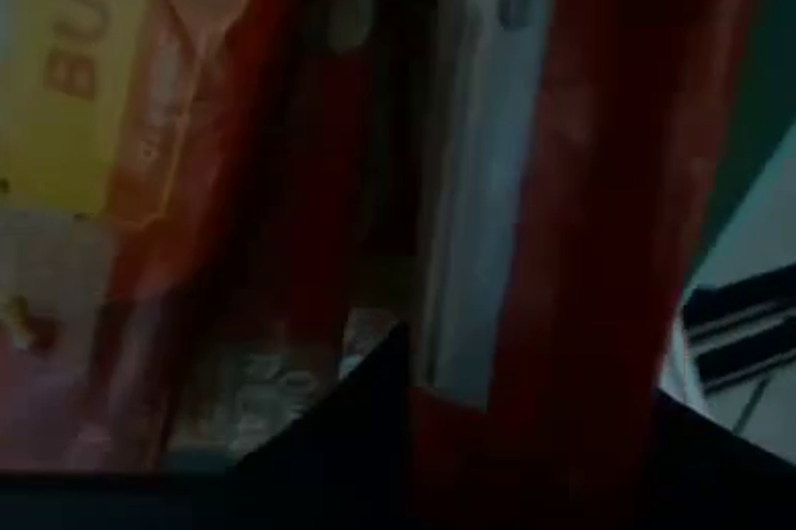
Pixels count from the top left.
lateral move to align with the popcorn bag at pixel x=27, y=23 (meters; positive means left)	0.054
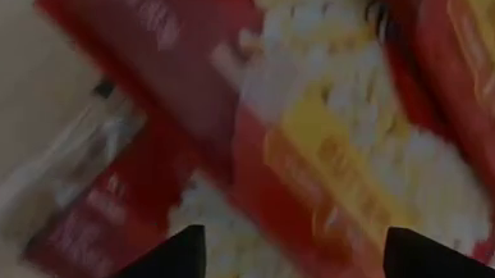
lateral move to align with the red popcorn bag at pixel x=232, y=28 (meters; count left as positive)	0.016
